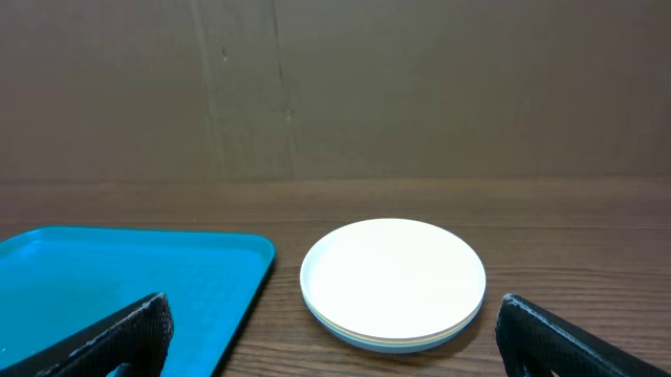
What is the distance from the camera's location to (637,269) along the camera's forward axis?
13.88 inches

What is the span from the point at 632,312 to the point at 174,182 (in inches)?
27.99

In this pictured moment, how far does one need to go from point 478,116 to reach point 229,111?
435mm

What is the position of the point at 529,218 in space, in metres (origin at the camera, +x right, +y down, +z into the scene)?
(0.267, 0.042, 0.457)

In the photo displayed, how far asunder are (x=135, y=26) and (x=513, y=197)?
688 millimetres

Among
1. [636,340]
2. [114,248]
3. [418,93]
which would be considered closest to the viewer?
[636,340]

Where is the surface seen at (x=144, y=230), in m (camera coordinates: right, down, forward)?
(-0.267, 0.062, 0.479)

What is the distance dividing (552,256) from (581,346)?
0.381 m

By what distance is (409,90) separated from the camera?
0.559 metres

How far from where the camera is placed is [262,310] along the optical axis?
0.347 metres

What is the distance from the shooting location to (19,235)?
0.495 metres

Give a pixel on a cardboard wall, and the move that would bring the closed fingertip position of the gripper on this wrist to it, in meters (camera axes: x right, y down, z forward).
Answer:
(336, 85), offset (0.006, -0.207, 0.480)

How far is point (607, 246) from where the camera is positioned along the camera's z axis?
389 millimetres

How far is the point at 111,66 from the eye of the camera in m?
0.624

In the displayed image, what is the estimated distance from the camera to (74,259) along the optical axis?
1.494ft

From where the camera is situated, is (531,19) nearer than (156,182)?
Yes

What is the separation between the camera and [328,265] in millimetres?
386

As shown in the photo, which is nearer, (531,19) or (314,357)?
(314,357)
